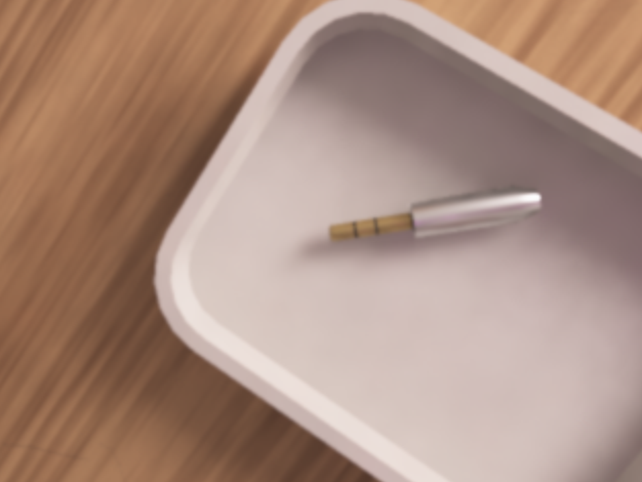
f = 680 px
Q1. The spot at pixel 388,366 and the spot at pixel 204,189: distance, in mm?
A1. 98 mm

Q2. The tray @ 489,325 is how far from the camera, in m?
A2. 0.264 m

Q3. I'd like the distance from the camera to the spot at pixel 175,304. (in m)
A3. 0.243 m

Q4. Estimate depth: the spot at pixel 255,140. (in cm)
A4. 26.0 cm

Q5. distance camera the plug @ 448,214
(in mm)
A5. 249 mm

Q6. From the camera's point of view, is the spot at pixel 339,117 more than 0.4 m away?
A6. nope

